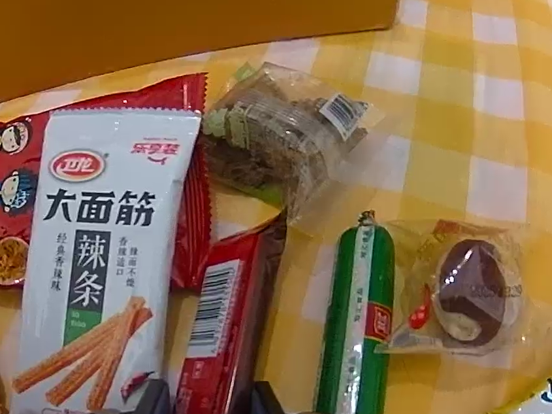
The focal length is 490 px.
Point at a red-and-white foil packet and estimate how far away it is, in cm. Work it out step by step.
Location: (212, 405)
Edge pixels: (186, 355), (254, 371)
Size in the image = √((254 - 186)² + (371 - 355)²) = 70 px
Physical size ≈ 2.2 cm
Distance = focal length · physical size / size in the image = 490 · 2.2 / 70 = 15.4 cm
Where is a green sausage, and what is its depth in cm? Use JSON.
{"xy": [350, 390], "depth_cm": 14.1}
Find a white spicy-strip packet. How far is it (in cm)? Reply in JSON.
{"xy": [114, 169], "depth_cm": 17.2}
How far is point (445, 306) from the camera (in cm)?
13.8
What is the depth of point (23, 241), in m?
0.186
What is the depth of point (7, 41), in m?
0.220
